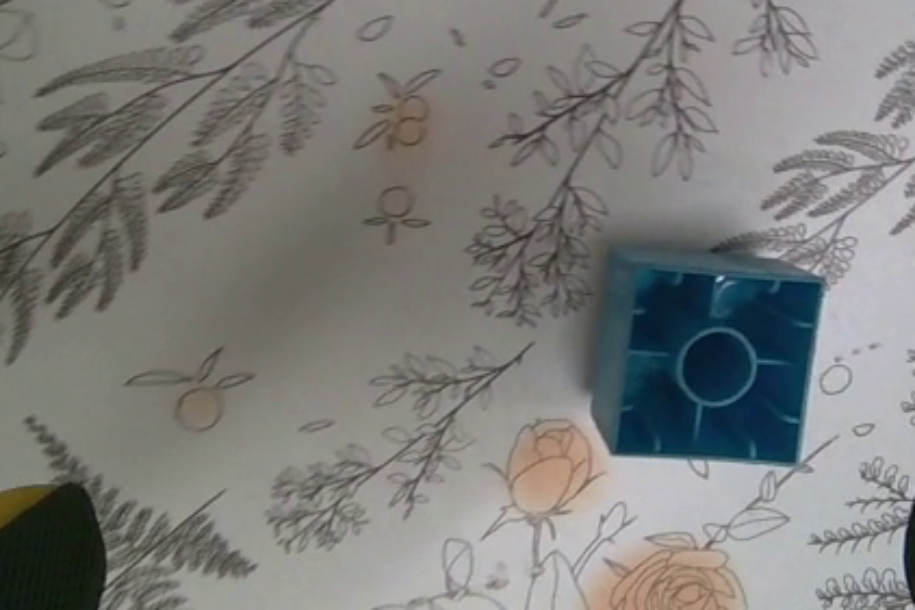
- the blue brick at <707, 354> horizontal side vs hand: right
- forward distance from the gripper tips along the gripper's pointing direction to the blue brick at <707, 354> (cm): 4.8
